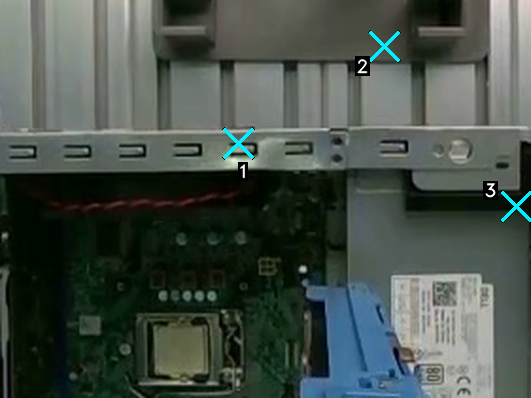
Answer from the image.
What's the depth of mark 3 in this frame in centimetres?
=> 30.3
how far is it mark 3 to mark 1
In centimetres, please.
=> 11.7
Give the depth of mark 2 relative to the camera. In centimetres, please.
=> 45.2
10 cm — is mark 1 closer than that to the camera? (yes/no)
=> no
